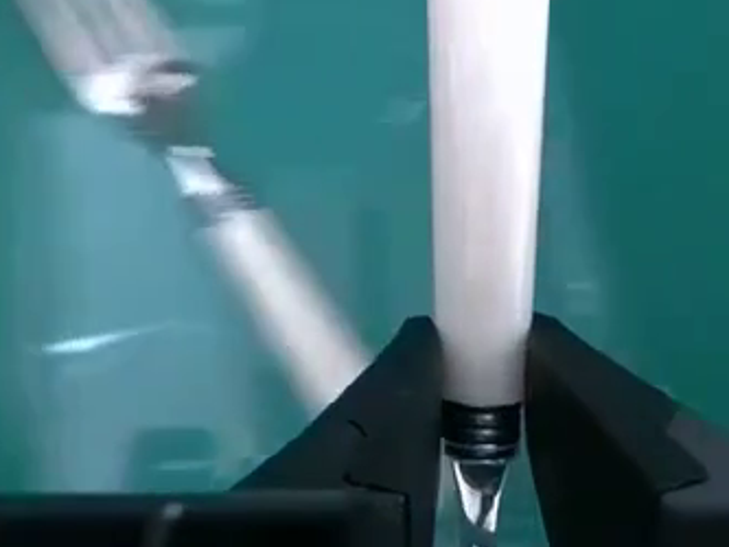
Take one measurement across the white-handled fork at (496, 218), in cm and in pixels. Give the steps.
True span ≈ 1.4 cm
Endpoints: (432, 218), (537, 218)
Span in the image = 537 - 432 = 105 px
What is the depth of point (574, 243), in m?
0.191
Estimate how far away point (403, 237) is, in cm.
18.9
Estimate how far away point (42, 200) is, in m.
0.180
